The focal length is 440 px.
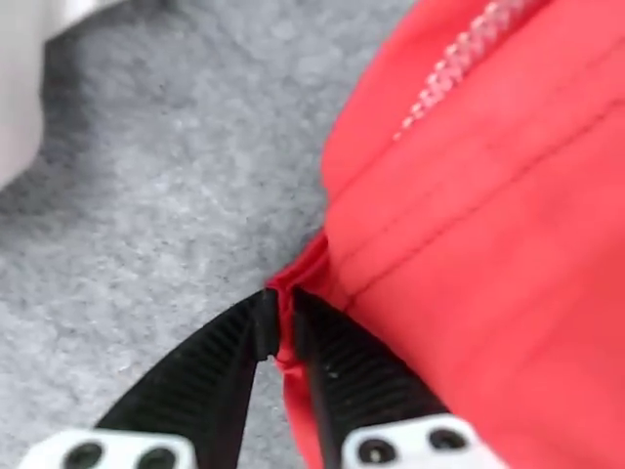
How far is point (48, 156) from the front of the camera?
0.305ft

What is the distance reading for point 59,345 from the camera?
129 mm

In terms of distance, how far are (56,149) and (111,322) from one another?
2.04 inches

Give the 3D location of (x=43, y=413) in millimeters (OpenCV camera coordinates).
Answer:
(-89, 63, 153)

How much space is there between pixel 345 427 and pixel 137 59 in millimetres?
75

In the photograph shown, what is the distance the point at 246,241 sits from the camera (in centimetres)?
10.2

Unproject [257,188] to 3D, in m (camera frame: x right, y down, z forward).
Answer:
(-0.009, -0.009, 0.094)

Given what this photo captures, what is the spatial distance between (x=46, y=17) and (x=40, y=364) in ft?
0.35

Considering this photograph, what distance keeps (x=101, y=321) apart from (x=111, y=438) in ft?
0.18

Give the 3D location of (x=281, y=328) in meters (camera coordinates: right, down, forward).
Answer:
(-0.005, 0.026, 0.118)

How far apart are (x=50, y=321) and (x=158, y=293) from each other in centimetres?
3.5

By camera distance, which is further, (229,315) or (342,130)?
(229,315)

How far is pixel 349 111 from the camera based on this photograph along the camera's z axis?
8.3 centimetres

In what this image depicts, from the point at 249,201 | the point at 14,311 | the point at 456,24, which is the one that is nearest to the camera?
the point at 456,24

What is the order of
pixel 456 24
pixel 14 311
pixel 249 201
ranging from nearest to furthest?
1. pixel 456 24
2. pixel 249 201
3. pixel 14 311

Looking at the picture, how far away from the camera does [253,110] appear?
0.08 m

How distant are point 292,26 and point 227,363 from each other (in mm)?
66

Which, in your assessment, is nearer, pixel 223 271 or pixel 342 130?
pixel 342 130

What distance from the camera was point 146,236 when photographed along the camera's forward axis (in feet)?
0.34

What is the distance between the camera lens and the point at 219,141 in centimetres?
8.8

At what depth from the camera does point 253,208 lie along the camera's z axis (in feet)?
0.32

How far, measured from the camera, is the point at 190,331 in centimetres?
12.2
